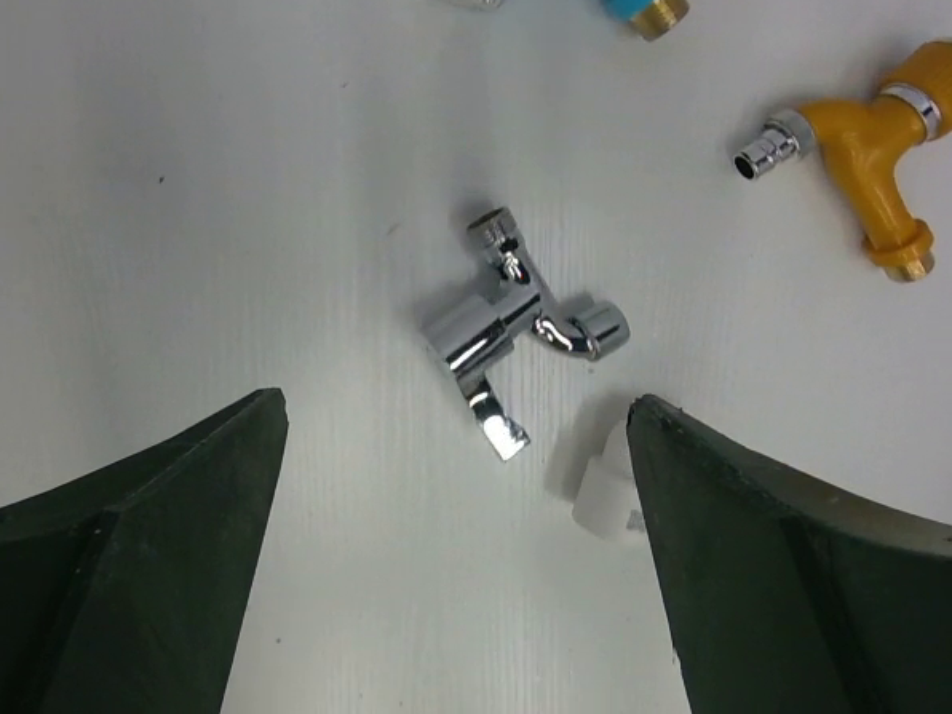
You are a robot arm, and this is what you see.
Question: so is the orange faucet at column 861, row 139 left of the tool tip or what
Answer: no

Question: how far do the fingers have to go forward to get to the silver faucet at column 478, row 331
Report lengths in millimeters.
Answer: 75 mm forward.

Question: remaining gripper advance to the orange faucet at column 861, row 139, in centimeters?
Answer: Roughly 15.8 cm.

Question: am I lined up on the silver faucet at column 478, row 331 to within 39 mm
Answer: no

